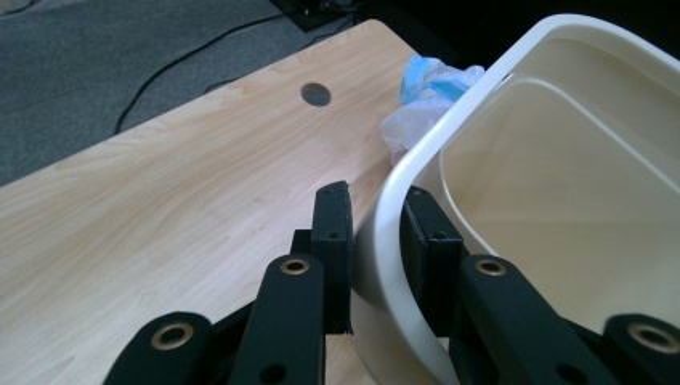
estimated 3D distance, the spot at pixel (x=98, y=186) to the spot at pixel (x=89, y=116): 37.2 in
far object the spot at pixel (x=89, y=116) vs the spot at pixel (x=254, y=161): the spot at pixel (x=89, y=116)
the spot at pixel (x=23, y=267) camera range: 13.3 in
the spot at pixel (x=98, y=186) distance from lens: 15.4 in
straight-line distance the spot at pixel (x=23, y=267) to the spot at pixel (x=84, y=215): 2.7 in
